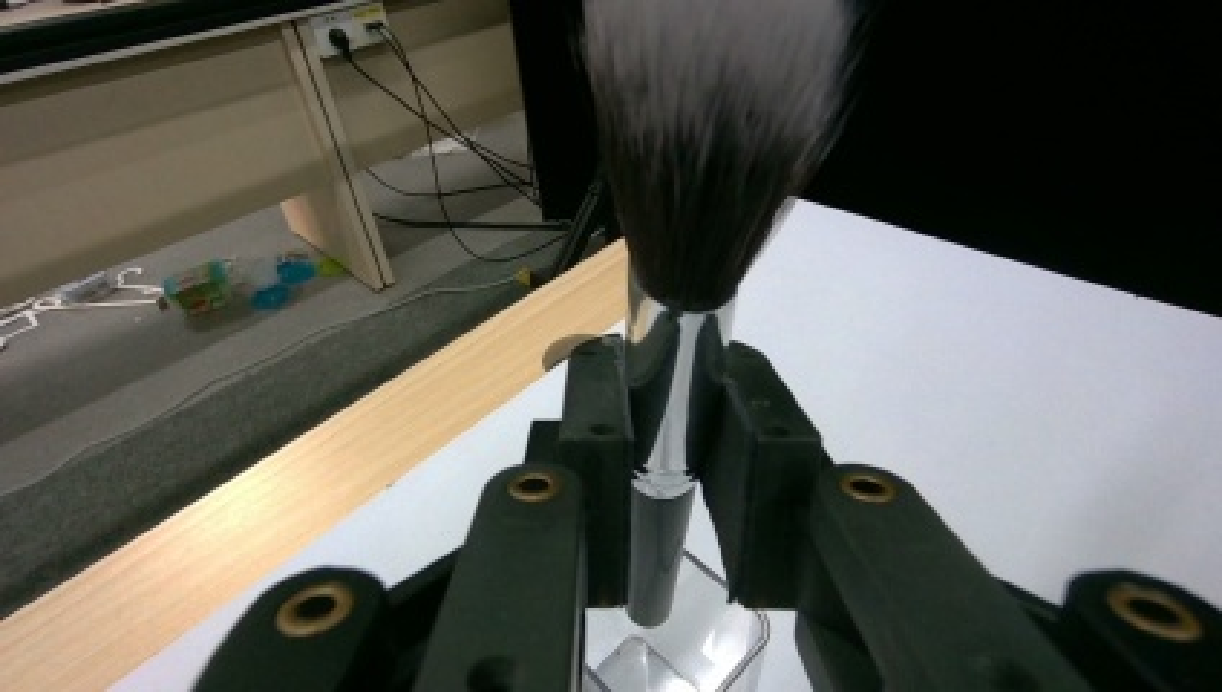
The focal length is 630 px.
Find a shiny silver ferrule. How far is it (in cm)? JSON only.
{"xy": [675, 338], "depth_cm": 8.3}
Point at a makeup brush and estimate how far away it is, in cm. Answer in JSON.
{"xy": [716, 73], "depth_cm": 6.1}
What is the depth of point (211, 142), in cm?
126.5
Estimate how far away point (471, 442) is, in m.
0.35
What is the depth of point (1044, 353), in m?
0.37
